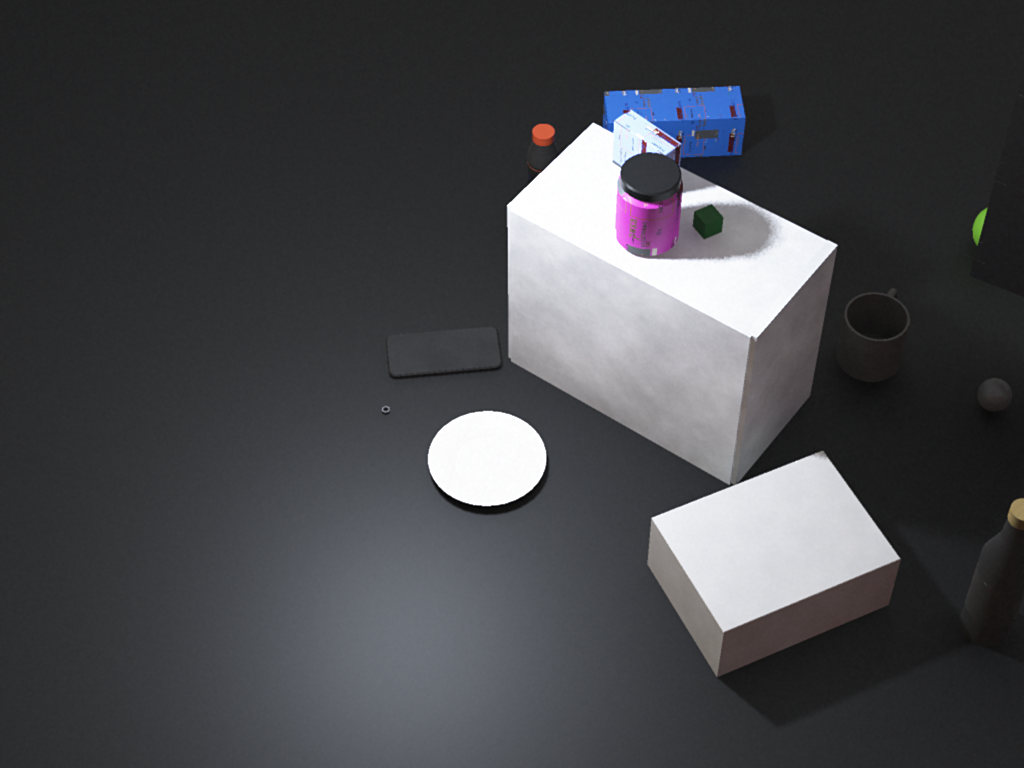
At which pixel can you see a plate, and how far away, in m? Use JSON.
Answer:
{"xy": [487, 458], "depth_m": 2.440}

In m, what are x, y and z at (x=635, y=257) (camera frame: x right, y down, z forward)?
(0.144, -0.148, 2.279)

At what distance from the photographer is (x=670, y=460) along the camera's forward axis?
244.2 centimetres

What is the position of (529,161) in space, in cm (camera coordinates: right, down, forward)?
(2.4, -30.4, 266.9)

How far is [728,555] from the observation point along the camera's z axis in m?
2.234

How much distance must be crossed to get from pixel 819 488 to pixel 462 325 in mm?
554

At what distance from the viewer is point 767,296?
7.347 feet

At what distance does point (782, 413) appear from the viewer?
243.8 cm

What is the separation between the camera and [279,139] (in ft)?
9.221

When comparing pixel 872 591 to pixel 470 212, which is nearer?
pixel 872 591

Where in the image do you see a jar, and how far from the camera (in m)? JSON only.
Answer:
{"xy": [648, 204], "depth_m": 2.211}

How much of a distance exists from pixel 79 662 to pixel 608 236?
79.0cm

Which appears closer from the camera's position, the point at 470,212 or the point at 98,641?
the point at 98,641

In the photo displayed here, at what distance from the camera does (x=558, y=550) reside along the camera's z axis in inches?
92.78

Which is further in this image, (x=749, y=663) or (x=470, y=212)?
(x=470, y=212)

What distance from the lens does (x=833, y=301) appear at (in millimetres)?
2609

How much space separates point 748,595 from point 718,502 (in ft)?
0.431

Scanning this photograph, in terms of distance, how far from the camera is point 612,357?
2.396 meters

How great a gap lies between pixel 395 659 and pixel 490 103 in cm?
94.7
